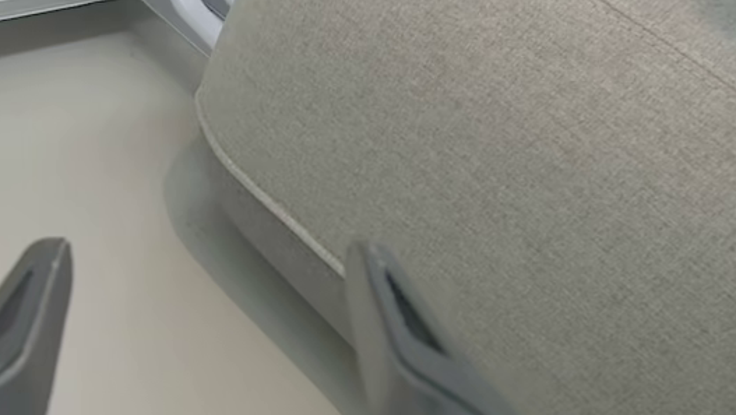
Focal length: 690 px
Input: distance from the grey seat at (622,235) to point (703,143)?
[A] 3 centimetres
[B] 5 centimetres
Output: [B]
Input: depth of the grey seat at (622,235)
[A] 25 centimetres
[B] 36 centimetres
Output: [B]
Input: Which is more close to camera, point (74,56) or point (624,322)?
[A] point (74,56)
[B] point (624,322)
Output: [B]
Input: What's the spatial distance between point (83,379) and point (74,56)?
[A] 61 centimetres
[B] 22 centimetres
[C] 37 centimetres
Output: [C]
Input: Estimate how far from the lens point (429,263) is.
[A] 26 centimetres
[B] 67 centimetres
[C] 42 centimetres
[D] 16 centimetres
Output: [C]
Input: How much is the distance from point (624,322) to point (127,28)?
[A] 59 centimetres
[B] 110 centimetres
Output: [A]
